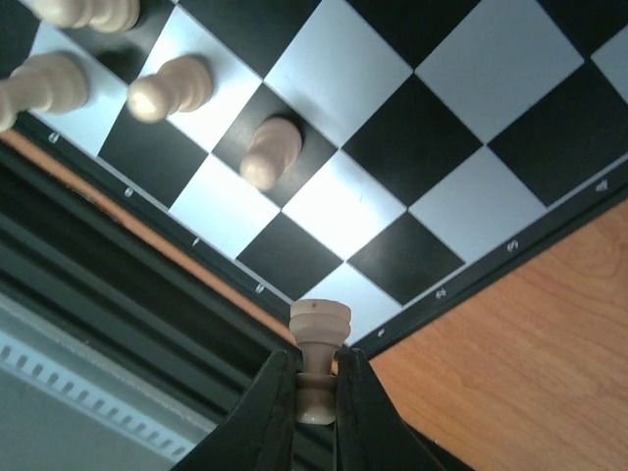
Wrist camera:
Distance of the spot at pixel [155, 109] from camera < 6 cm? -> no
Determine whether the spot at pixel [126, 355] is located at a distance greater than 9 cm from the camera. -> yes
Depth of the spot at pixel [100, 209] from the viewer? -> ~18.9 cm
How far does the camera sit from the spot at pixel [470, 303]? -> ~16.9 cm
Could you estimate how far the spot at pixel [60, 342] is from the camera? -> ~23.0 cm
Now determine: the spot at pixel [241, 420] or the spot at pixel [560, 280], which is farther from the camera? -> the spot at pixel [560, 280]
